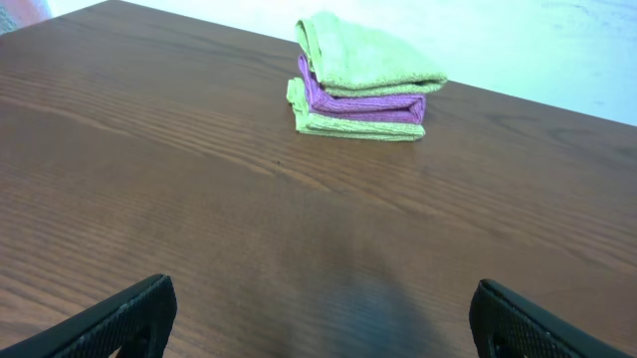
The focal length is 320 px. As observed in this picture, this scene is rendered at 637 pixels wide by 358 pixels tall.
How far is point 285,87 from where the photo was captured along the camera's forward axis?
46.6 centimetres

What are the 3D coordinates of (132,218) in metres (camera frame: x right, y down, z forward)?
(-0.157, 0.033, 0.269)

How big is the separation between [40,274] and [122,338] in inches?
8.55

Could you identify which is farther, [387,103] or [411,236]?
[387,103]

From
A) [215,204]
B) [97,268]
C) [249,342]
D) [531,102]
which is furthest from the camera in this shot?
[531,102]

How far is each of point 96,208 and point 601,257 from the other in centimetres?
47.0

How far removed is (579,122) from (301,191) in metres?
0.501

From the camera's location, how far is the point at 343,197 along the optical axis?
0.322 m

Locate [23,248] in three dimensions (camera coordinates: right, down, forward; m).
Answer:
(-0.220, 0.051, 0.237)

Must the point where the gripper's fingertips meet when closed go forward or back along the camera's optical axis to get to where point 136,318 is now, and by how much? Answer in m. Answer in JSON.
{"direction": "back", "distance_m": 0.018}

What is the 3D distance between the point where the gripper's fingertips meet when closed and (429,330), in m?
0.179

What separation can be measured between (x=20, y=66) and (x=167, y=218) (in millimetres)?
336

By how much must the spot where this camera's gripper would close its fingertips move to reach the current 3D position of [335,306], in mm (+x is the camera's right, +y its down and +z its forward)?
(12, 61, 144)

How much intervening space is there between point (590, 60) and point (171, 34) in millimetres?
688

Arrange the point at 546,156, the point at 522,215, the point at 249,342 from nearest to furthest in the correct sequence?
the point at 249,342 → the point at 522,215 → the point at 546,156

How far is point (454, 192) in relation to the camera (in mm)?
351

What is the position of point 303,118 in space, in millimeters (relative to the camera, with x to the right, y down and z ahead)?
(-21, -71, 379)

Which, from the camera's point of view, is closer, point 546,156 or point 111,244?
point 111,244

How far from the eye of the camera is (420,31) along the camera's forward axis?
1.779 feet

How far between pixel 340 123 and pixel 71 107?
0.306 metres

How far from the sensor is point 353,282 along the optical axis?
0.255 metres

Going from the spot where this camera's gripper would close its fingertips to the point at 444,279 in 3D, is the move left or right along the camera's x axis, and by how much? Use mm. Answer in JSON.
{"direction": "right", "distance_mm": 104}

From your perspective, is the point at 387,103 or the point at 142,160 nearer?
the point at 142,160

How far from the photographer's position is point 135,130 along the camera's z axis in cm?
34.9

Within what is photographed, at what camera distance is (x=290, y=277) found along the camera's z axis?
0.821 ft

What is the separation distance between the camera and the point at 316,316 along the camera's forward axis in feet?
0.758

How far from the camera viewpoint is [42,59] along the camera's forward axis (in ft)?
1.398
